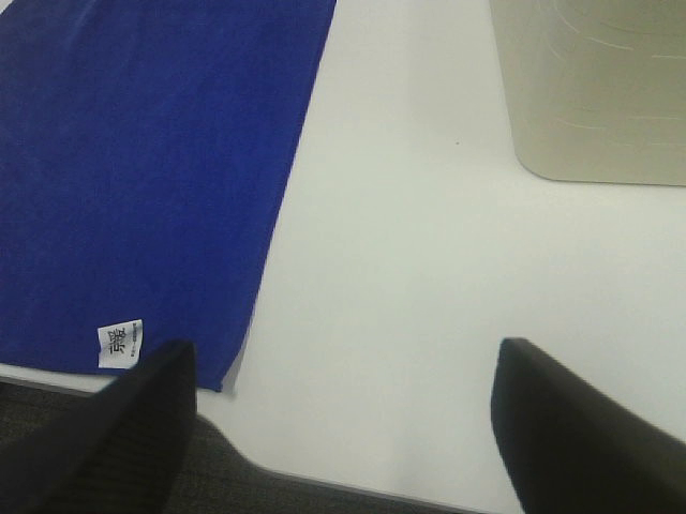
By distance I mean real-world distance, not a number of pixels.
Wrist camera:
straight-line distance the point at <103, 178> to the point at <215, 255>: 11.8 cm
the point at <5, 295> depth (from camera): 36.4 cm
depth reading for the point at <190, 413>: 11.5 cm
